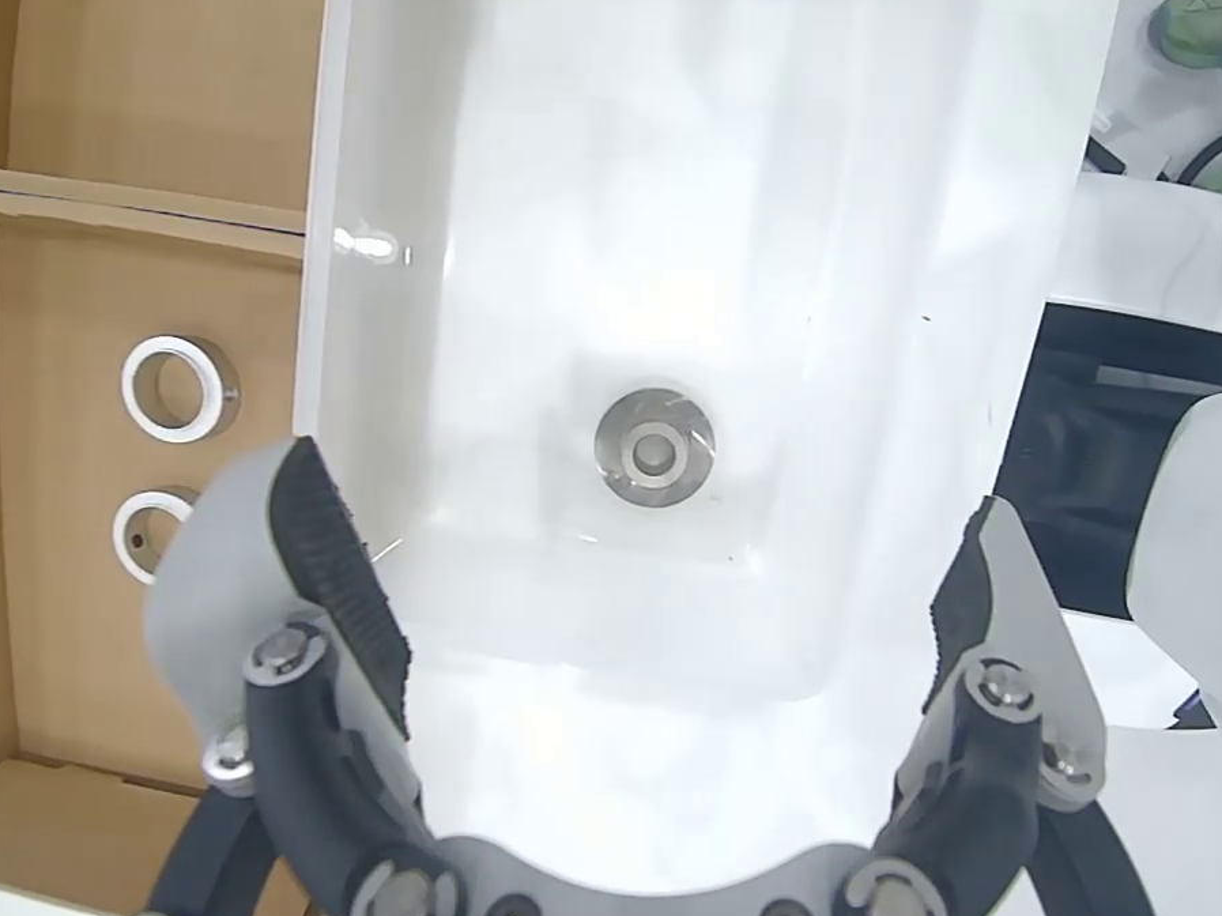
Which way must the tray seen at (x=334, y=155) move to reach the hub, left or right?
right
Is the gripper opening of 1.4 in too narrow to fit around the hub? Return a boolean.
true
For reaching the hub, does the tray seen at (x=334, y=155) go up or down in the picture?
down
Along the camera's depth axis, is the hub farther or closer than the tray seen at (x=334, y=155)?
farther
